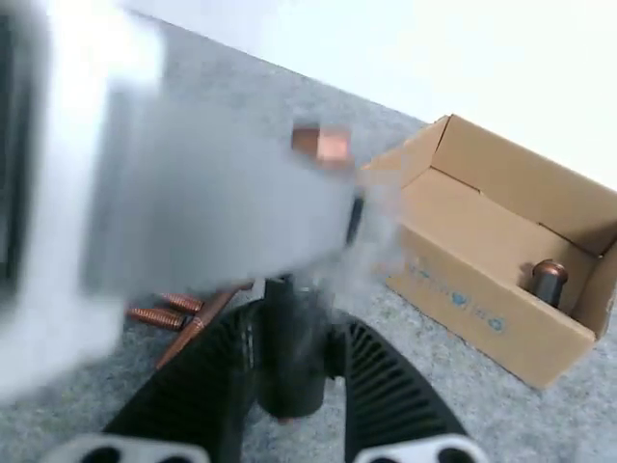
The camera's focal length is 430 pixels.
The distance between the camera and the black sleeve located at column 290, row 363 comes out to 4.4 inches.
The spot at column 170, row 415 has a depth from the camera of 3.2 inches.
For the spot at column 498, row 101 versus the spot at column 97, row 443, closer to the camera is the spot at column 97, row 443.
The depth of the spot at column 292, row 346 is 4.4 inches.
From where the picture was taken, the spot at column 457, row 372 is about 9.1 inches away.
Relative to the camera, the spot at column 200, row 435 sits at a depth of 3.1 inches.
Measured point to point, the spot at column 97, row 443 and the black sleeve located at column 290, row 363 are 2.0 inches apart.
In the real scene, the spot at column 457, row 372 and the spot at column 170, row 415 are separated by 7.2 inches, point to point.
